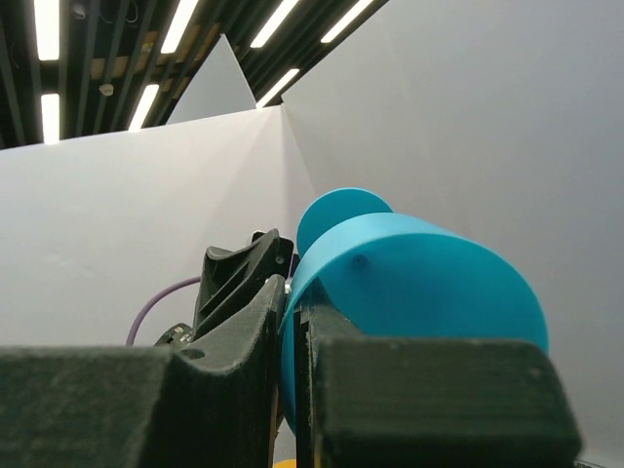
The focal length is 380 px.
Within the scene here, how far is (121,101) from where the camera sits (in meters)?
3.01

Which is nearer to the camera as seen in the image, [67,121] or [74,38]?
[74,38]

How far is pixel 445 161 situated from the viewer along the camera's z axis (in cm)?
77.9

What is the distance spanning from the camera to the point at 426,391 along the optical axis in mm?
31

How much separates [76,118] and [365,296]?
3.52 meters

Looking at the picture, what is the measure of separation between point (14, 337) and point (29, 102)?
8.610 ft

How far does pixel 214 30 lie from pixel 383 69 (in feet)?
7.60

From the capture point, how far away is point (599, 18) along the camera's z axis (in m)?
0.52

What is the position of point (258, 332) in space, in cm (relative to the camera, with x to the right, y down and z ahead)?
(-1.2, 2.1, 8.4)

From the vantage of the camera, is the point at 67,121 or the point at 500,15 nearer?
the point at 500,15

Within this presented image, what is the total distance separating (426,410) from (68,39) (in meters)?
2.89

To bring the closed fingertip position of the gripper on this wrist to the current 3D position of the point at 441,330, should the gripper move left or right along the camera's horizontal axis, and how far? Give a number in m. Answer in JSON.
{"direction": "right", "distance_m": 0.065}

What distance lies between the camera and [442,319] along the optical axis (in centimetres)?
16.9

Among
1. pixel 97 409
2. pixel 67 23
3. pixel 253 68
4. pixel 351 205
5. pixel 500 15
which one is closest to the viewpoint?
pixel 97 409

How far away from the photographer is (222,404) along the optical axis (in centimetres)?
5.0

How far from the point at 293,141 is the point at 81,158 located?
1.750 feet

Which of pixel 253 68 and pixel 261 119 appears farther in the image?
pixel 253 68

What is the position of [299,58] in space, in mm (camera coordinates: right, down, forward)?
(-119, -1639, 3504)

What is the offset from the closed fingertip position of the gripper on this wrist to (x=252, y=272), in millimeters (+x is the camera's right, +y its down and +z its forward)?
(-25, 2, 58)

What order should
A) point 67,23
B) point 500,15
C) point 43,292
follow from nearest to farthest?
point 500,15 < point 43,292 < point 67,23

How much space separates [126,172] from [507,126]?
777mm

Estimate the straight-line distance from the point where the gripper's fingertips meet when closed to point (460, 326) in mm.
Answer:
74

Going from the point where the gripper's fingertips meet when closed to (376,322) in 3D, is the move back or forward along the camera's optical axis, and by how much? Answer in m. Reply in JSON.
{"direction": "forward", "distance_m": 0.031}

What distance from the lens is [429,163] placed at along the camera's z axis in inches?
31.83

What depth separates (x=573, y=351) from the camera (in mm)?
694

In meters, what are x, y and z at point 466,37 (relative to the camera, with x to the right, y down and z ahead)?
(0.273, -0.355, 0.674)

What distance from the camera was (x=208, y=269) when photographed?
0.920 feet
